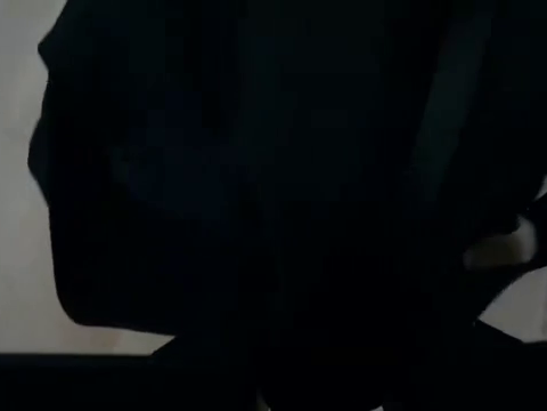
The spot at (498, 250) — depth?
17.4 cm

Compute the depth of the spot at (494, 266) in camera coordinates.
17.3 cm

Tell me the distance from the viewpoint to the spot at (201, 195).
22.2 cm

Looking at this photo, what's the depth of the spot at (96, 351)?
21.8 cm

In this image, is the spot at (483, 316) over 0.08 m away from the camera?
yes

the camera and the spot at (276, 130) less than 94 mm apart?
no

